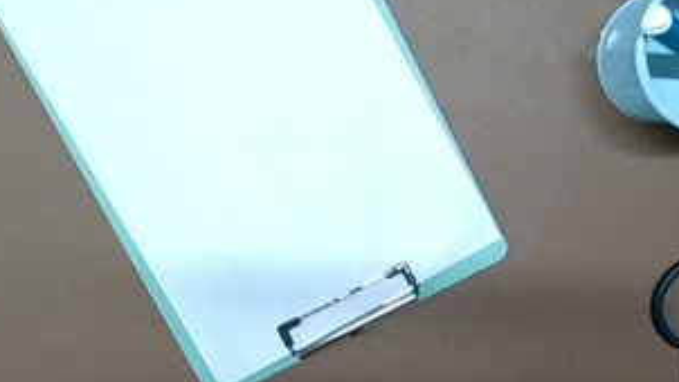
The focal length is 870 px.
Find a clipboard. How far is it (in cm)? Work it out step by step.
Pixel: (207, 41)
Opposite edges: (91, 184), (396, 29)
Span in pixels = sqrt((396 - 91)^2 + (184 - 29)^2) = 342 px
Real span ≈ 21.9 cm
Distance = focal length * real span / span in pixels = 870 * 21.9 / 342 = 55.7 cm
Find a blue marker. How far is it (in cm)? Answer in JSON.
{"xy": [662, 25], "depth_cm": 42.5}
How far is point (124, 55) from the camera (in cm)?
54.8
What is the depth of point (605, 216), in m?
0.56
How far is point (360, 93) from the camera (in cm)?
54.7
